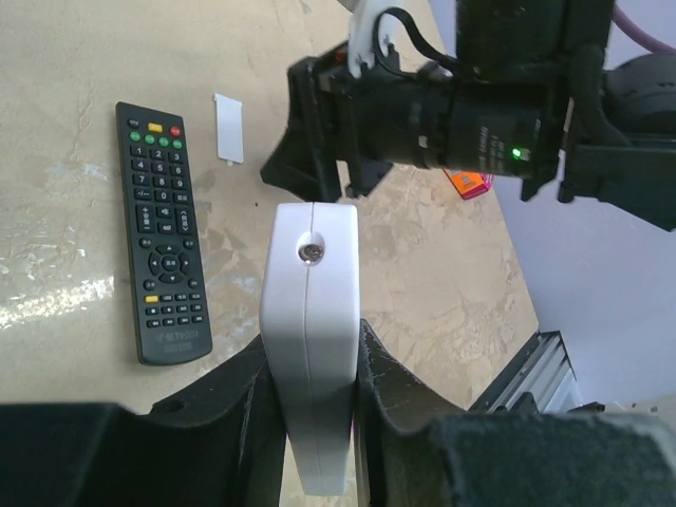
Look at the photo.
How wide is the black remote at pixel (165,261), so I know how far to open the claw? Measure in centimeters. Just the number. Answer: 4.4
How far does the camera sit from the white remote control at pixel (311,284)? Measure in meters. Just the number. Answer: 0.082
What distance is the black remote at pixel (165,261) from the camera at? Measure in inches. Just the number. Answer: 10.7
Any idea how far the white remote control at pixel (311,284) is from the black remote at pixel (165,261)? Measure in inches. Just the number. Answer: 8.7
